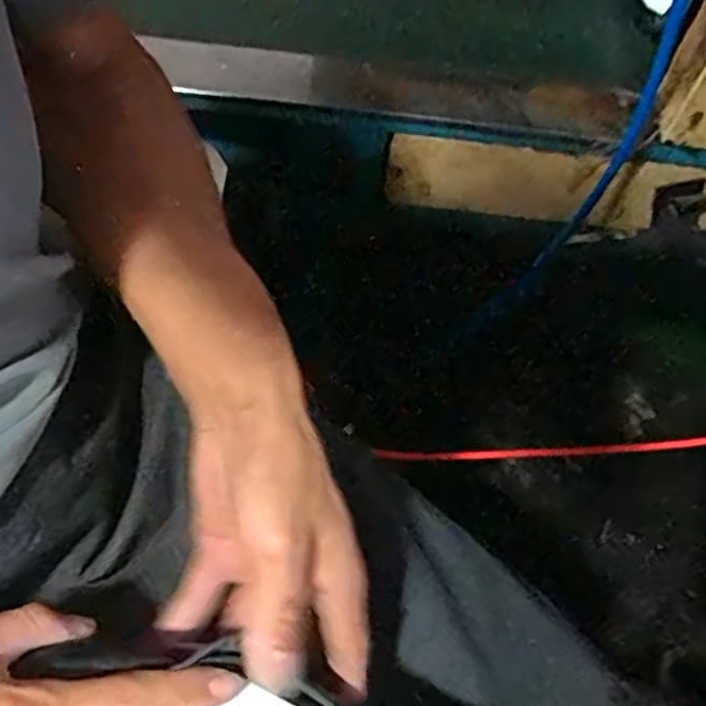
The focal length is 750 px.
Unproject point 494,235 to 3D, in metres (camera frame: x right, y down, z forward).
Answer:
(0.177, -0.146, 0.985)

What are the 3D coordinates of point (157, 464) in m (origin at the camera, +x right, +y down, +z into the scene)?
(-0.122, 0.070, 0.458)

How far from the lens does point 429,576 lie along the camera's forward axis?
477 millimetres

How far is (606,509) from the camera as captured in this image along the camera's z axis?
44.66 inches

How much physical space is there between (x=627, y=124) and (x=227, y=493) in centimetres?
68.8

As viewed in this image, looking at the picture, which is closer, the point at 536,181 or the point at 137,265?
the point at 137,265

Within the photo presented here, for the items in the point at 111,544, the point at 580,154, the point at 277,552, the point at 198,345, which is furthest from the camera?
the point at 580,154

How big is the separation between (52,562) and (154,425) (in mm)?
102

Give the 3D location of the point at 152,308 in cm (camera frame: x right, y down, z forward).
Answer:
(-10.5, -2.3, 38.9)

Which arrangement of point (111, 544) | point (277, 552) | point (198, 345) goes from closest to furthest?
point (277, 552), point (198, 345), point (111, 544)

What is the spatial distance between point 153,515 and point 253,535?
0.151m

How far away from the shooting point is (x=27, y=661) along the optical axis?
0.321m

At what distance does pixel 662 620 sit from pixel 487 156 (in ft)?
2.252

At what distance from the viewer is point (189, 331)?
377 millimetres

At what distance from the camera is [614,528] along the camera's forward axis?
1.140 m

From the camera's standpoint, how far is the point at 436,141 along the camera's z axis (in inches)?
34.03

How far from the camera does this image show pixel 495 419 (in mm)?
1110

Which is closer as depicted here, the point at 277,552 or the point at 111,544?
the point at 277,552

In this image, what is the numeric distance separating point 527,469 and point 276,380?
882mm

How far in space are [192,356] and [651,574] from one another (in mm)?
929

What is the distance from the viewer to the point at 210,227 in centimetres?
39.9

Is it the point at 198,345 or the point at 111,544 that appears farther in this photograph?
the point at 111,544

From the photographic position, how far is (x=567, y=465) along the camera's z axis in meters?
1.151
